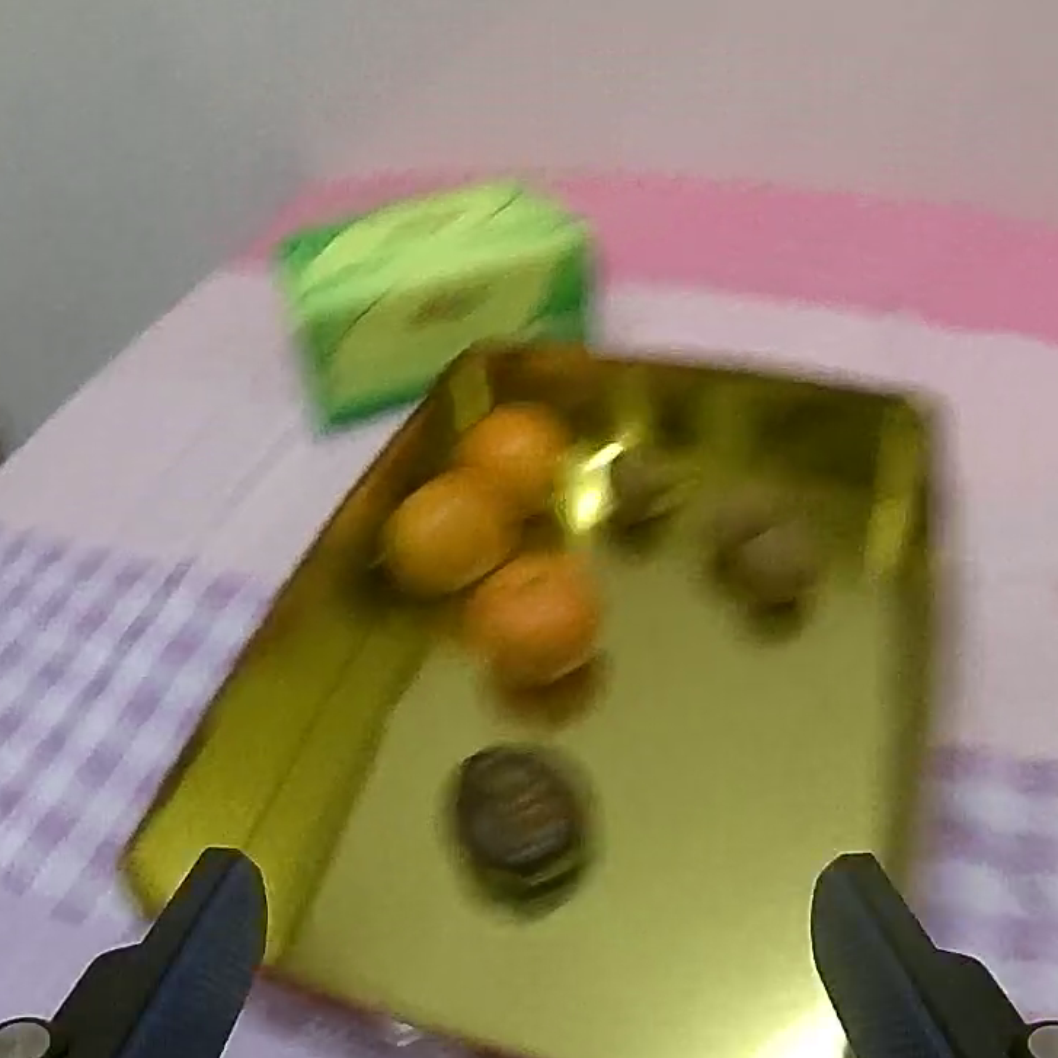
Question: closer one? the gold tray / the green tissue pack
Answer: gold tray

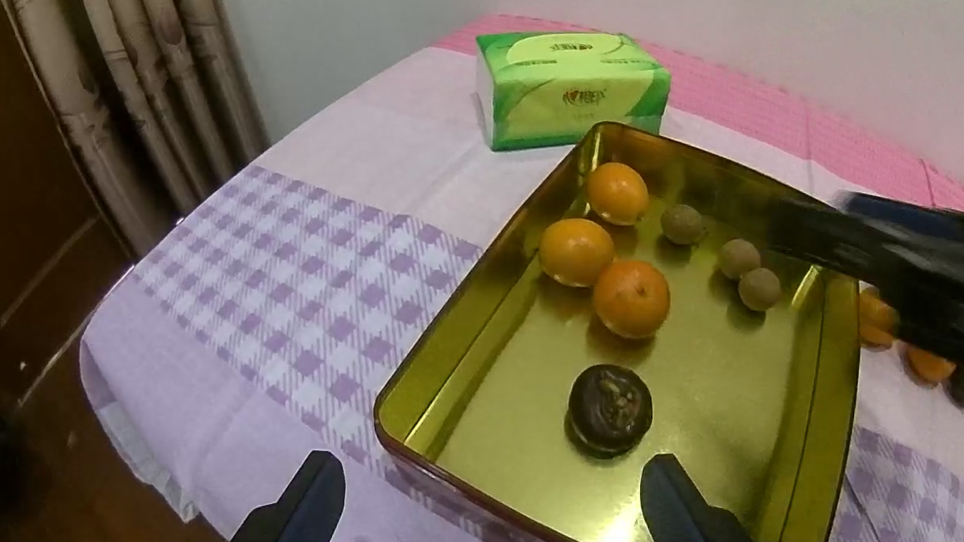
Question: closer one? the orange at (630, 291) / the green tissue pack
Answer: orange

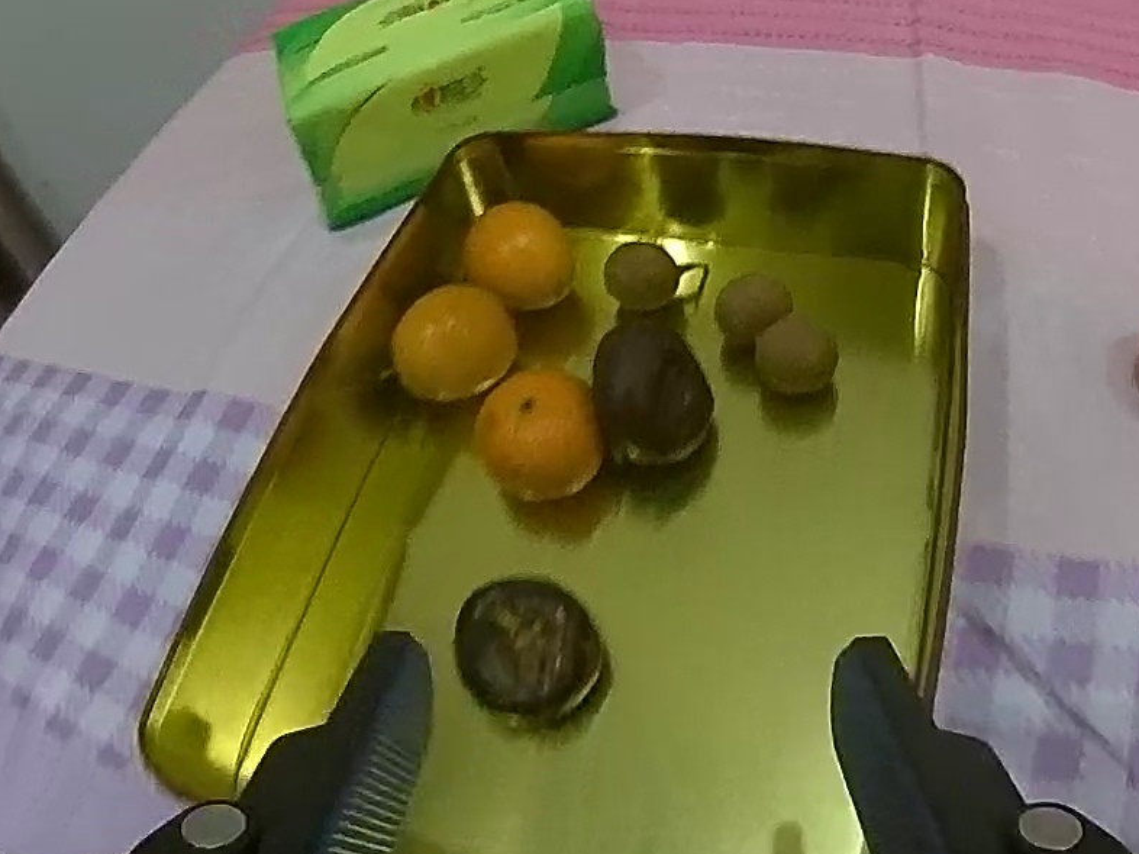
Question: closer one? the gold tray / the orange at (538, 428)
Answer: gold tray

